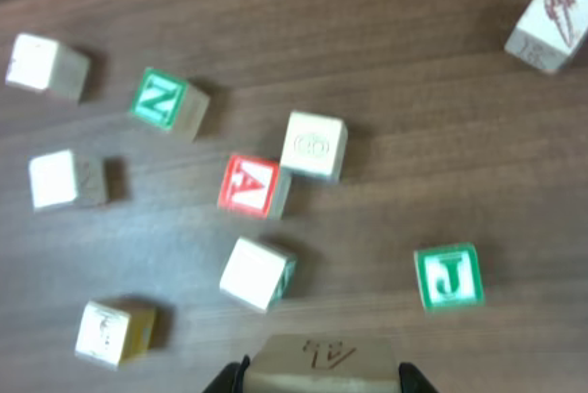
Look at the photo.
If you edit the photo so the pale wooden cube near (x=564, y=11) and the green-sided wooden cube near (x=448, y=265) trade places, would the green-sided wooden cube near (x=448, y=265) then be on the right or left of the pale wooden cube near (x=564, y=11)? right
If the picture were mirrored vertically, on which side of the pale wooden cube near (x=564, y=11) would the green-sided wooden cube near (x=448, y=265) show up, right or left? left
